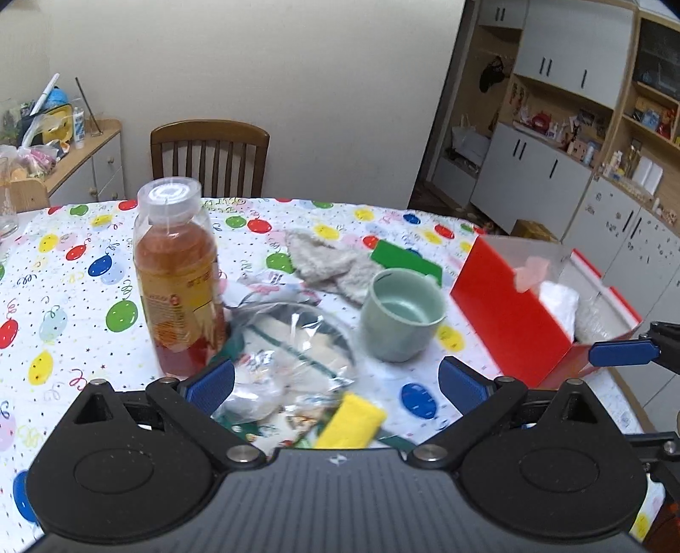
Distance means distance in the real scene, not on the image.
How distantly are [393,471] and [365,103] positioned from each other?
4.178 ft

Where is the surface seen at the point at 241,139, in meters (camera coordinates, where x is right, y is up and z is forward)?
(-0.326, 0.490, 0.979)

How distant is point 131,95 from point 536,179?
7.794 ft

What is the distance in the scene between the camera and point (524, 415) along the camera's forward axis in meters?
0.08

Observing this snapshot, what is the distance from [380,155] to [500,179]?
145.4 centimetres

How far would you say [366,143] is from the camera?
1209mm

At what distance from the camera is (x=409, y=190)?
1414 millimetres

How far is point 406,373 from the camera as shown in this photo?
325 mm

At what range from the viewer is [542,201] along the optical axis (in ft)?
5.98

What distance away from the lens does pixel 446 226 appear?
2.096 feet

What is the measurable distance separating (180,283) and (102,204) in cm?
46.7

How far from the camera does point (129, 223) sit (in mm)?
438

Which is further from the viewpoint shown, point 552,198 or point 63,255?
point 552,198

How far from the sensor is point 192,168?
104.2 cm

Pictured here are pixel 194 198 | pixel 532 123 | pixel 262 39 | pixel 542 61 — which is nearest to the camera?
pixel 194 198

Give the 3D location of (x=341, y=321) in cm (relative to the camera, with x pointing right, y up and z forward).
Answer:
(0.6, -4.5, 36.4)

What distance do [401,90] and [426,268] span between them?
99.8 cm

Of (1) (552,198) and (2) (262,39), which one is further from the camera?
(1) (552,198)

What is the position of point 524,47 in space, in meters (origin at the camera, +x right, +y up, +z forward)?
(1.441, 1.804, 1.603)

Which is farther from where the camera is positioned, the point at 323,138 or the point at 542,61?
the point at 542,61

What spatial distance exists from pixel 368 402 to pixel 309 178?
1115 millimetres

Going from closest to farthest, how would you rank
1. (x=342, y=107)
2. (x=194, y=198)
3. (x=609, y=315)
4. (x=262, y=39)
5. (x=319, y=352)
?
(x=194, y=198) → (x=319, y=352) → (x=609, y=315) → (x=262, y=39) → (x=342, y=107)

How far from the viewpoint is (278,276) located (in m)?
0.39
